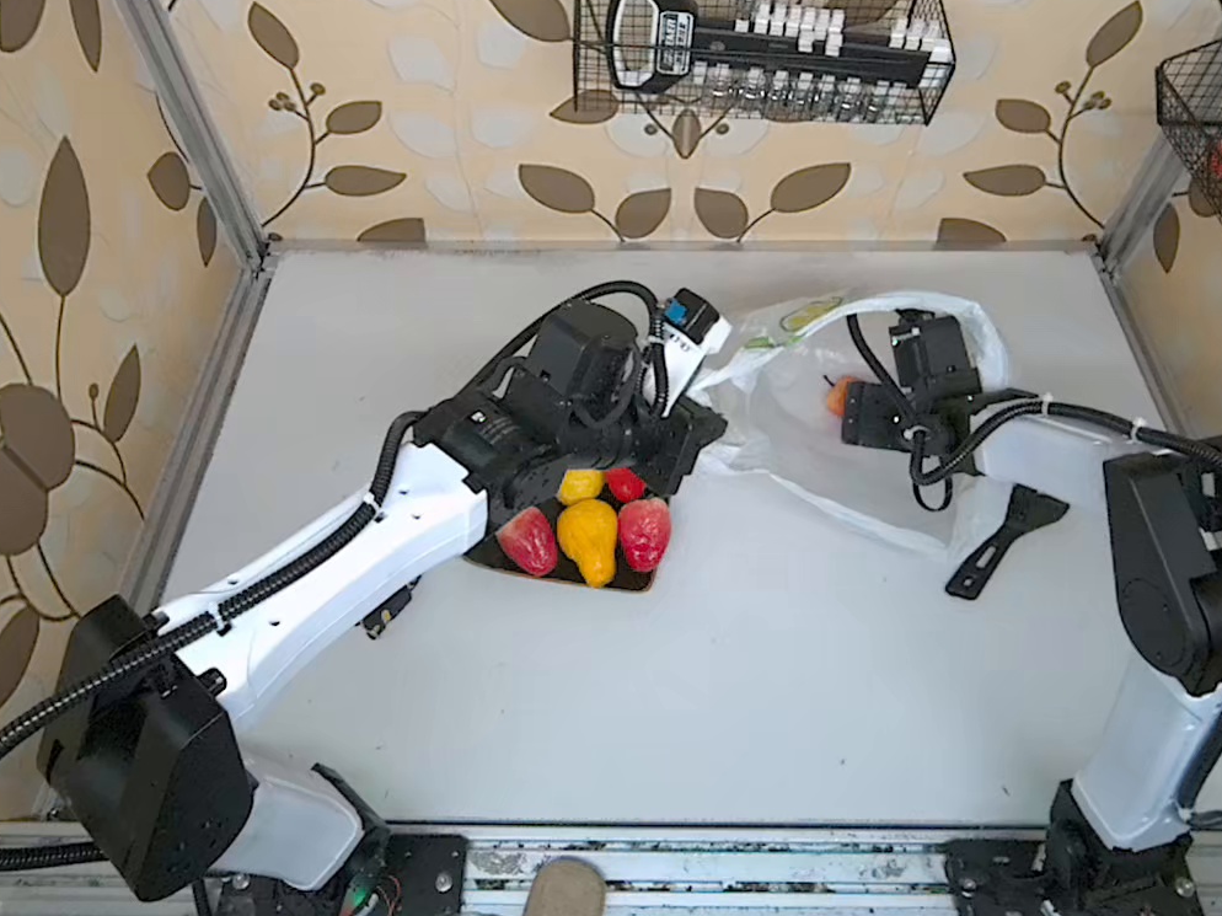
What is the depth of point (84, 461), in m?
0.914
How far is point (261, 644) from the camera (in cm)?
44.2
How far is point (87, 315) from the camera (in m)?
0.917
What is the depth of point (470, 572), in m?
0.926
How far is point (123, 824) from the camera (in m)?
0.425
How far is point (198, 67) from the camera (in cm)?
106.2
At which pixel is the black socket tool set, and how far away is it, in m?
(805, 58), 0.838 m
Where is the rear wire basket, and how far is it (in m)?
(659, 31), 0.850 m
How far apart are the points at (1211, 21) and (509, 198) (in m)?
0.848
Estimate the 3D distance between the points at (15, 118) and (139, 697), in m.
0.588
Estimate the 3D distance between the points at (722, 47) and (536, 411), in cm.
44.7
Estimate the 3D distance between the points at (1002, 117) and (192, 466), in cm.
105.3
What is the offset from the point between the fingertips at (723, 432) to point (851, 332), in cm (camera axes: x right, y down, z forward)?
12.2, -8.5, 5.5
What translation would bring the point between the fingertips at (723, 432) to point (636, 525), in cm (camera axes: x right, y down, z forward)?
-7.3, 10.9, 14.5
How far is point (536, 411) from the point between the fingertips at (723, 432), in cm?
22.2
